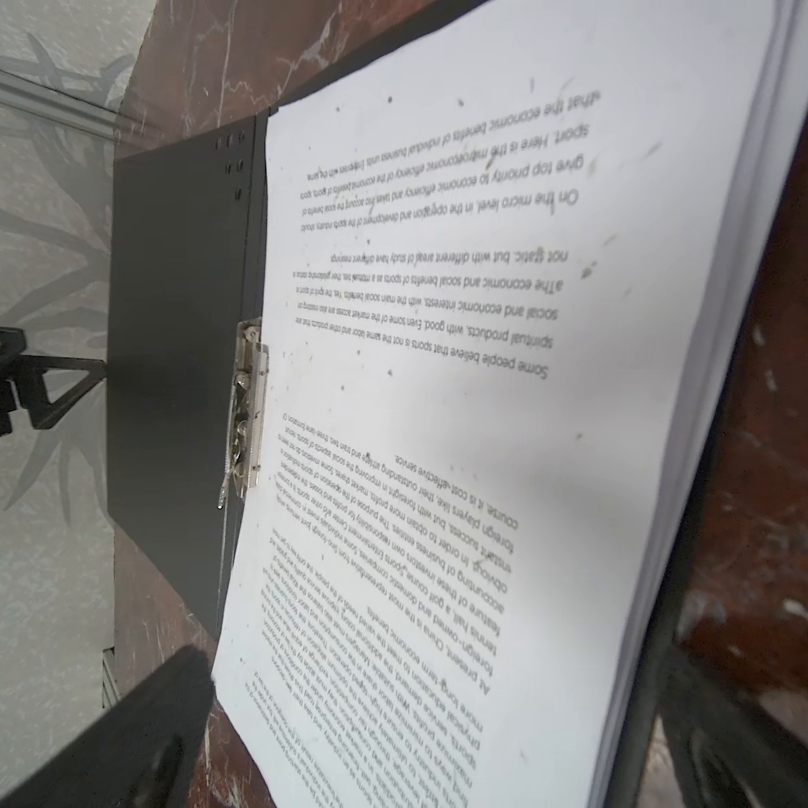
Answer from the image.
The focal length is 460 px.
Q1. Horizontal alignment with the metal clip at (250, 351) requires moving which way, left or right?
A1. From what I can see, left.

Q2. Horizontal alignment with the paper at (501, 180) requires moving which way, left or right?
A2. From what I can see, right.

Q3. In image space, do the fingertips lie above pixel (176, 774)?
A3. Yes.

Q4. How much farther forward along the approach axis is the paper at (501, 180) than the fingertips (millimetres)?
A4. Around 74 millimetres to go.

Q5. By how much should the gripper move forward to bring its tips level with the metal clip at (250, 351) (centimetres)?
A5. The metal clip at (250, 351): 17.7 centimetres.

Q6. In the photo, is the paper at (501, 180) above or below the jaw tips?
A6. The paper at (501, 180) appears above the jaw tips in the photo.

